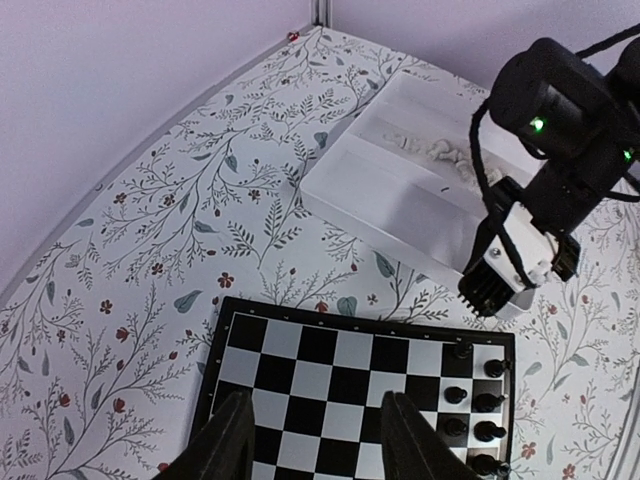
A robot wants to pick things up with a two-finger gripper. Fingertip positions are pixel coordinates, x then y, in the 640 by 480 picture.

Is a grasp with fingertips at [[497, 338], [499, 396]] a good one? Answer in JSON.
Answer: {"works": true}

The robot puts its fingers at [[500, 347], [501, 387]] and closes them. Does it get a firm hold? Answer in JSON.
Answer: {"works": true}

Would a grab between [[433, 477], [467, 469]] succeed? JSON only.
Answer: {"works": false, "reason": "misses"}

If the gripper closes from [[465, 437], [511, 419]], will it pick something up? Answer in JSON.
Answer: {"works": true}

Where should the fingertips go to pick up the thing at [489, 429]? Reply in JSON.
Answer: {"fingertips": [[472, 437], [506, 425]]}

